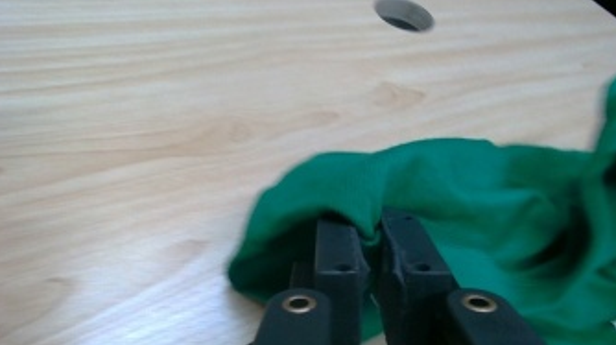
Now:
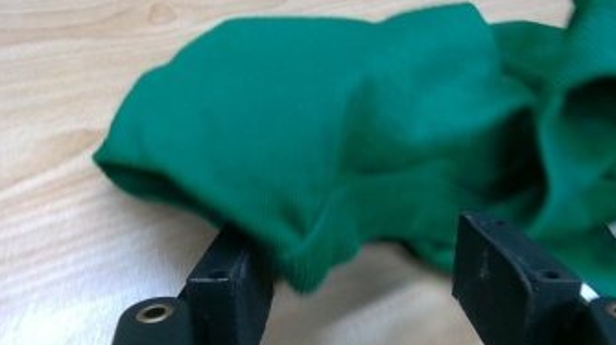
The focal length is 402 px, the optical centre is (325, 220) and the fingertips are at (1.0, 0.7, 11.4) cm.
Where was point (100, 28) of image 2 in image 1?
[196, 146]
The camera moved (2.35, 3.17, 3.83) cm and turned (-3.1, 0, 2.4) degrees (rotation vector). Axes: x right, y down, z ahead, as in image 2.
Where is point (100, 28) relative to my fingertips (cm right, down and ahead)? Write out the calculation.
In image 1: (196, 146)
Lens distortion: small
Without the rotation = (196, 146) rotated by (3.1, 0, -2.4) degrees = (191, 129)
Disparity in y = 129 - 28 = 101 px
Pixels from centre = 129 - 220 = -91 px
Depth = (focal length * move down - pixels from centre * move ahead) / disparity = (402 * 3.17 - (-91) * 3.83) / 101 = (1274.34 - (-348.53)) / 101 = 1622.87 / 101 = 16.1 cm
Right of the camera = (x - centre x) * depth / focal length = (100 - 325) * 16.1 / 402 = -9.0 cm
Down from the camera = (y - centre y) * depth / focal length = (28 - 220) * 16.1 / 402 = -7.7 cm
From the fingertips = (right, down, depth) - fingertips = (-9.0, -7.7, 16.1) - (1.0, 0.7, 11.4) = (-10.0, -8.4, 4.7) cm
Would the fingertips close on that exact spot? no
